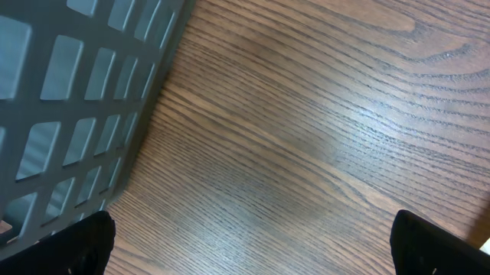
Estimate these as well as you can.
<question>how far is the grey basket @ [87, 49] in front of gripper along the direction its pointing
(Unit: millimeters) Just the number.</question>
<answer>57</answer>
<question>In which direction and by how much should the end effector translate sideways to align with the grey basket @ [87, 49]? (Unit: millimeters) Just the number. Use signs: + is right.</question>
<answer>-77</answer>
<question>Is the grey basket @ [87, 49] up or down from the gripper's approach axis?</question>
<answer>up</answer>
